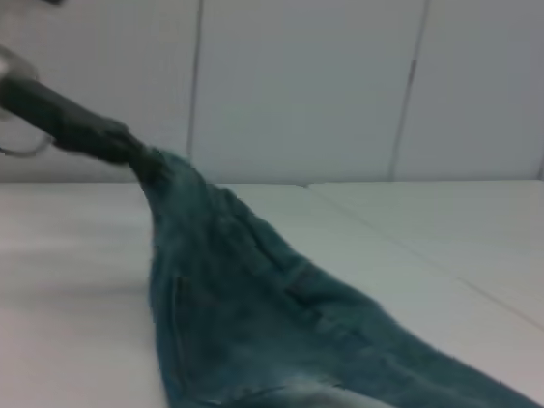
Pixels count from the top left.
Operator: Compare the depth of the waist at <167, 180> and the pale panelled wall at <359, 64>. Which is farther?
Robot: the pale panelled wall
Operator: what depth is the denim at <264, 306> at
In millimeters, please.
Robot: 497 mm
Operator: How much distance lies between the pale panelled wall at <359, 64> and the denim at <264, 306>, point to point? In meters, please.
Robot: 0.552 m
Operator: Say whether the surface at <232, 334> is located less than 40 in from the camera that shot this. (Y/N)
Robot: Y
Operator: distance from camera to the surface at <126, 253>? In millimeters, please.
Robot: 622 mm
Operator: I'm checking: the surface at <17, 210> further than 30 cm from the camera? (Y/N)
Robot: Y
